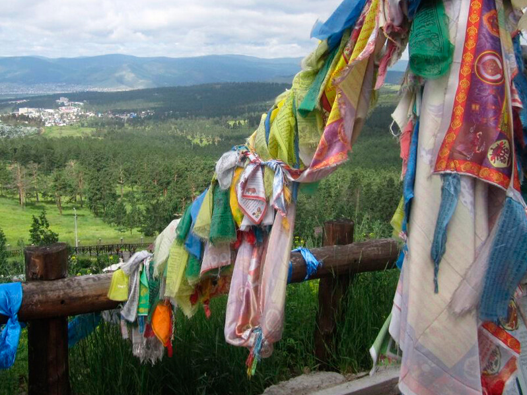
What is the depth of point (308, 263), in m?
3.022
